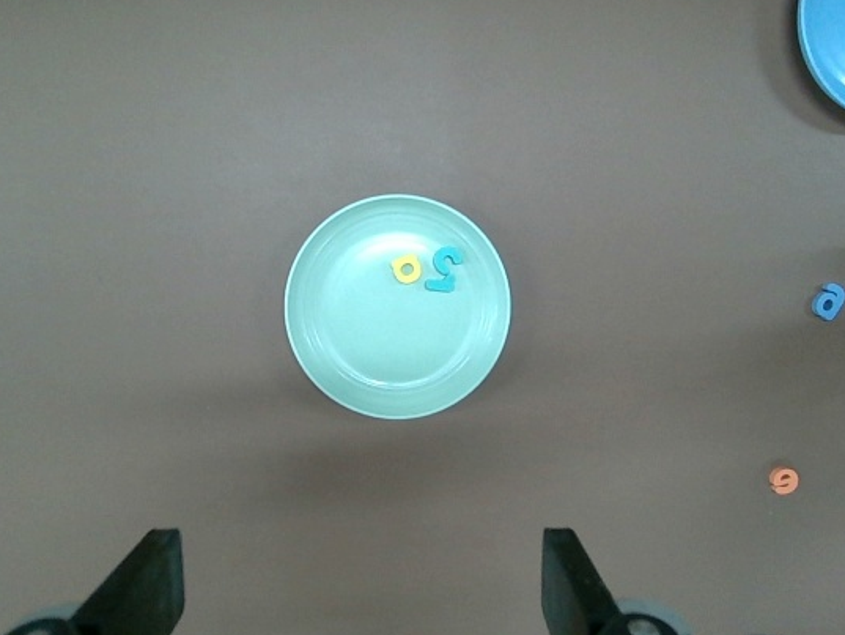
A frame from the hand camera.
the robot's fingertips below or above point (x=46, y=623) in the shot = above
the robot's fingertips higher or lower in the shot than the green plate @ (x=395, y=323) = lower
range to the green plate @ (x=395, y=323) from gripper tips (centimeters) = 39.5
